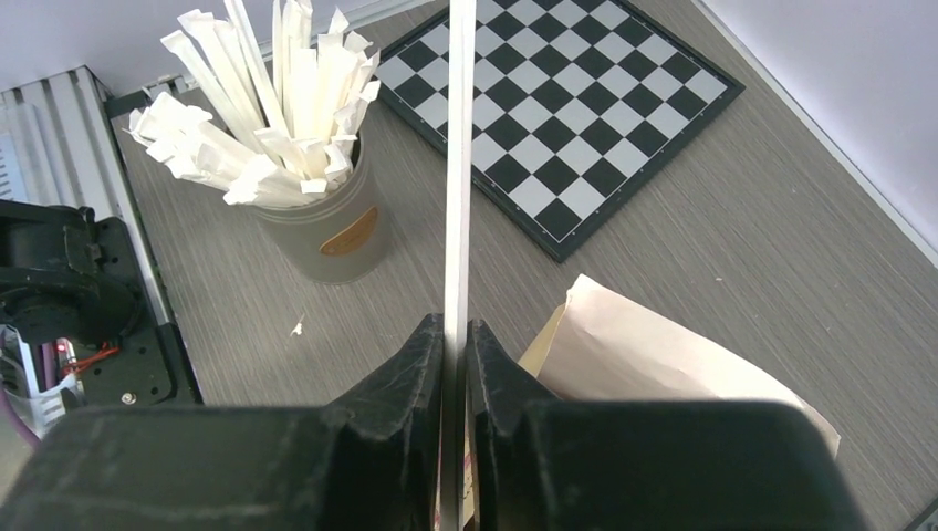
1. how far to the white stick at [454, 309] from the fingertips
2.7 cm
